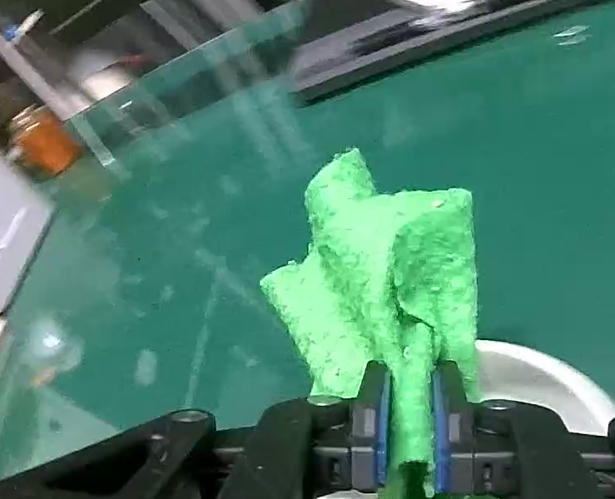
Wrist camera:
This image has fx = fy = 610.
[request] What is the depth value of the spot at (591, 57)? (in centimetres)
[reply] Estimated at 28.2 cm.
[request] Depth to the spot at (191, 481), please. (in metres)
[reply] Approximately 0.081 m.
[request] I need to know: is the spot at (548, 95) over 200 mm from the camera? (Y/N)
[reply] Y.
